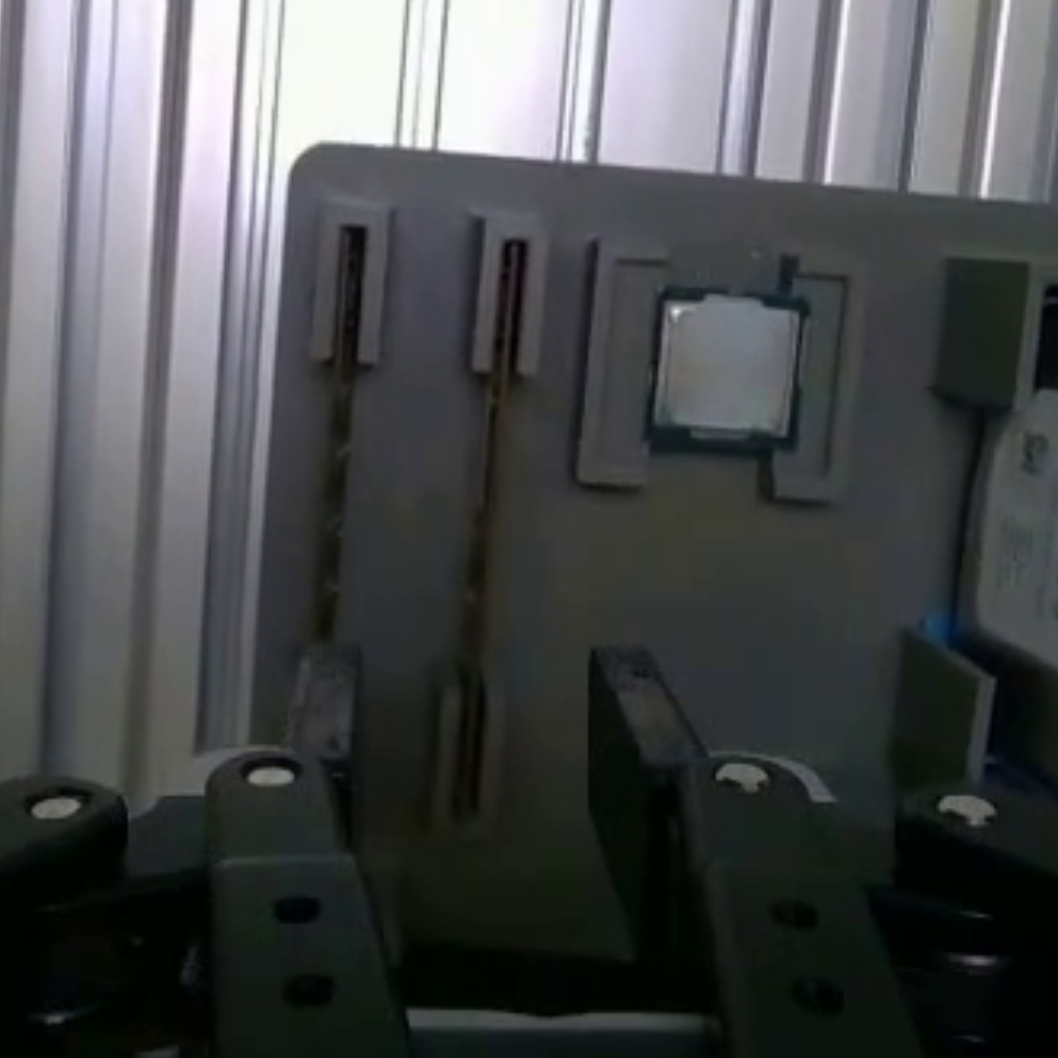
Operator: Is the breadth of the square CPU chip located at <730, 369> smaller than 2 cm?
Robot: no
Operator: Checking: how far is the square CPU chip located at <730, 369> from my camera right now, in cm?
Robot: Roughly 29.2 cm.
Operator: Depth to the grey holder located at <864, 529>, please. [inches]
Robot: I'd say 12.1 in.
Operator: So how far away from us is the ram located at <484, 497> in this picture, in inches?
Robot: Somewhere near 11.9 in.
